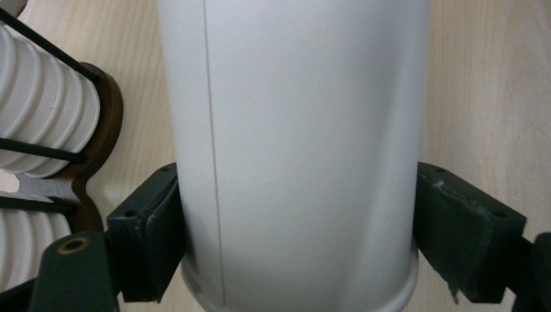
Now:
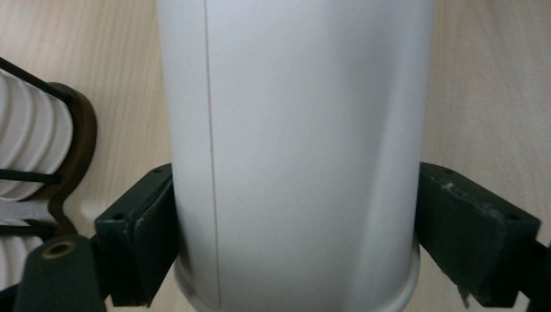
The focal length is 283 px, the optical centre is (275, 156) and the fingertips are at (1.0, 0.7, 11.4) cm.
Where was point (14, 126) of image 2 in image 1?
[46, 102]
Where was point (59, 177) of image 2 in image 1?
[84, 157]
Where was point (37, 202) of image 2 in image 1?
[61, 180]
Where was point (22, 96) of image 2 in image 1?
[54, 73]
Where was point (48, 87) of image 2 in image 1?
[79, 66]
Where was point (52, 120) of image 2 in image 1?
[81, 99]
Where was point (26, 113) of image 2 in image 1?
[57, 90]
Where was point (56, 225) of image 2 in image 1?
[79, 204]
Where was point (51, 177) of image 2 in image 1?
[76, 156]
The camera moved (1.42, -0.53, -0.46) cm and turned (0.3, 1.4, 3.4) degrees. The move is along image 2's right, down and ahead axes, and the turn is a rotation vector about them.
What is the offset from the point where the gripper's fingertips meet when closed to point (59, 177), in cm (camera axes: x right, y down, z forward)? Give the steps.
Match in image 1: (84, 157)
Lens distortion: small
Without the rotation = (84, 157) rotated by (-0.3, -1.4, -3.4) degrees = (74, 170)
Shift in x = 74 - 59 = 15 px
Pixels from centre = 74 - 275 = -201 px
Depth = (focal length * move right - pixels from centre * move ahead) / shift = (283 * 1.42 - (-201) * (-0.46)) / 15 = (401.86 - 92.46) / 15 = 309.4 / 15 = 20.6 cm
Right of the camera ~ -15.9 cm
Down from the camera ~ 1.5 cm
From the fingertips = (right, down, depth) - fingertips = (-15.9, 1.5, 20.6) - (1.0, 0.7, 11.4) = (-16.9, 0.8, 9.2) cm
Is that point where the fingertips would close? no
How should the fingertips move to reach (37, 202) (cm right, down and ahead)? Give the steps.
Match in image 1: (61, 180)
Lens distortion: small
Without the rotation = (61, 180) rotated by (-0.3, -1.4, -3.4) degrees = (52, 195)
Shift in x = 52 - 37 = 15 px
Pixels from centre = 52 - 275 = -223 px
Depth = (focal length * move right - pixels from centre * move ahead) / shift = (283 * 1.42 - (-223) * (-0.46)) / 15 = (401.86 - 102.58) / 15 = 299.28 / 15 = 20.0 cm
Right of the camera ~ -17.1 cm
Down from the camera ~ 3.2 cm
From the fingertips = (right, down, depth) - fingertips = (-17.1, 3.2, 20.0) - (1.0, 0.7, 11.4) = (-18.1, 2.5, 8.6) cm
Is that point where the fingertips would close? no
